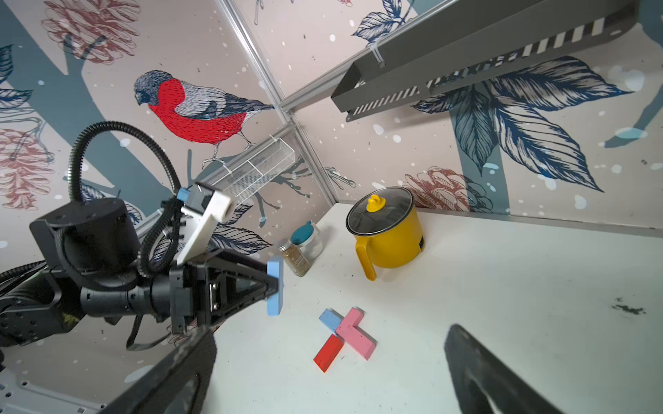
Gripper needs to face the red block at pixel column 330, row 350. What's the shift across and up/down? Roughly is fine. Reply in plain English. About 0 centimeters to the left and 37 centimeters down.
What forward advance puts the fingertips level with the blue block at pixel column 275, row 265? Roughly is fine. Reply in plain English. 15 centimeters in the pointing direction.
Distance and direction, both horizontal and vertical, from the gripper's aim to the pink cross block at pixel column 353, row 337? Roughly is fine. Reply in plain English. You'd go 5 centimeters to the right and 34 centimeters down.
How far past the fingertips, in the pointing direction, is the red block at pixel column 330, row 350? Roughly is fine. Reply in plain English. Around 24 centimeters to go.
What's the remaining forward stroke to the pink cross block at pixel column 353, row 337? Roughly is fine. Reply in plain English. Estimated 24 centimeters.
Where's the blue block at pixel column 275, row 265 relative to the claw, left or right? Reply in plain English. Easy: left.
